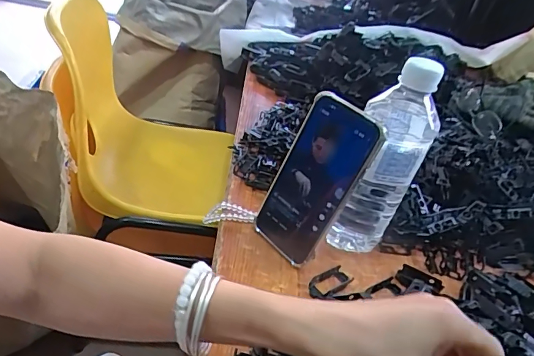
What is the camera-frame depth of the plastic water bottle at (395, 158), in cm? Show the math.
Edges: (420, 57), (362, 252)
Real size across the view ≈ 20.8 cm
Apparent size = √((420 - 362)² + (252 - 57)²) = 203 px
Focal length ≈ 430 px
Depth = focal length · real size / apparent size = 430 · 20.8 / 203 = 44.1 cm
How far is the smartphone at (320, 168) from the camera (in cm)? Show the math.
Edges: (357, 108), (270, 244)
Real size across the view ≈ 16.5 cm
Apparent size = √((357 - 270)² + (244 - 108)²) = 161 px
Depth = focal length · real size / apparent size = 430 · 16.5 / 161 = 44.1 cm
